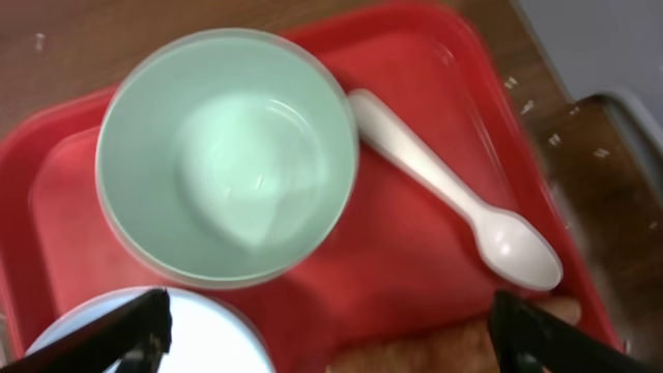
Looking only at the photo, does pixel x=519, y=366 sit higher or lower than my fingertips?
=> lower
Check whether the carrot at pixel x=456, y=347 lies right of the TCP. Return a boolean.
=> true
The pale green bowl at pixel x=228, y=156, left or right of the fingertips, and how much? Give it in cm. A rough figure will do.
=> 6 cm to the left
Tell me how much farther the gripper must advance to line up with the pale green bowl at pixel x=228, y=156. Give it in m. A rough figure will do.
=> 0.12 m
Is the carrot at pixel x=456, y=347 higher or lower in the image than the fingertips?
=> lower
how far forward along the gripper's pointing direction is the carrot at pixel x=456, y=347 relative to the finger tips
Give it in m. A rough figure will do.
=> 0.04 m
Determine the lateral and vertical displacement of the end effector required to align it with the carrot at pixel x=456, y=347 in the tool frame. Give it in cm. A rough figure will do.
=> 6 cm to the right; 7 cm down
